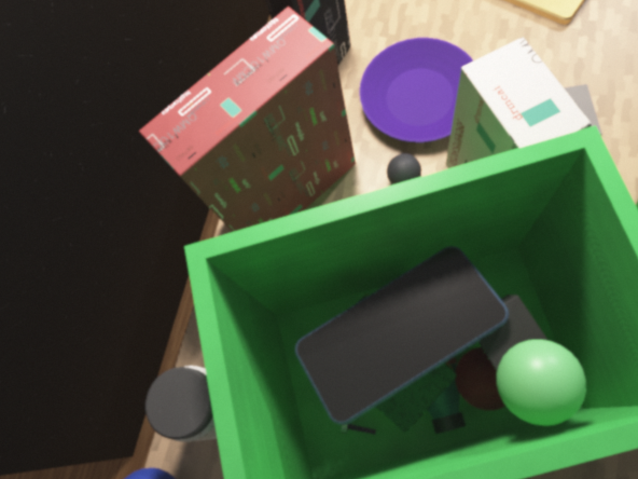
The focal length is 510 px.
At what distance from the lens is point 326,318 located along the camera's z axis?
55.5cm

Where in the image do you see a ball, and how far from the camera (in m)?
(479, 381), 0.433 m

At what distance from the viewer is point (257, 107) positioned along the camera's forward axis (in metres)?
0.412

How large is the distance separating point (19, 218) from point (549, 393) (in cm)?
74.1

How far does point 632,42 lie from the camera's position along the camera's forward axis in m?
0.611

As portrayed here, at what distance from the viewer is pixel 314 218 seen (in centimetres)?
36.0

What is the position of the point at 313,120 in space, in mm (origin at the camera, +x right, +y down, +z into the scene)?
(-5, -111, 480)

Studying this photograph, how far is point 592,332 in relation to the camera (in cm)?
41.6

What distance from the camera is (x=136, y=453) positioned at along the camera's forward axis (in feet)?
3.866

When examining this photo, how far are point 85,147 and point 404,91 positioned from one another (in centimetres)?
54.8

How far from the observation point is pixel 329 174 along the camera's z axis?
0.584 meters

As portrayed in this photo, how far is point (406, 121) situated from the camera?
61.9cm

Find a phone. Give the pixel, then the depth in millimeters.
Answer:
(399,334), 382 millimeters

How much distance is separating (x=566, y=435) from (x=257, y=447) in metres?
0.203

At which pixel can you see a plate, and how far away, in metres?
(414, 89), 0.632 metres

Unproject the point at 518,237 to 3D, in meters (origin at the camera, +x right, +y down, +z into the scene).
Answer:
(0.204, -0.002, 0.514)
